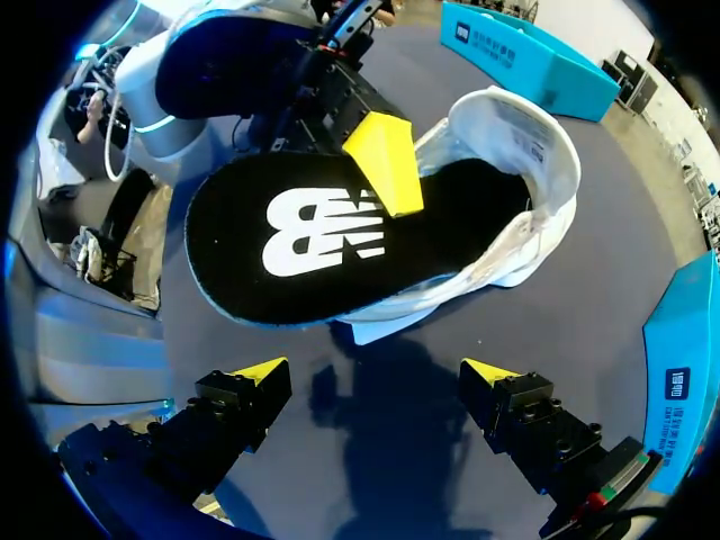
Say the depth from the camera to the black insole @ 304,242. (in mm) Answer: 66 mm
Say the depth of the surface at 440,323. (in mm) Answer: 200 mm
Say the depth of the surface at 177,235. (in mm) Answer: 249 mm
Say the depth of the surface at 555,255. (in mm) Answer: 209 mm
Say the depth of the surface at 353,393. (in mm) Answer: 188 mm
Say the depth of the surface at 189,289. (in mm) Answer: 225 mm
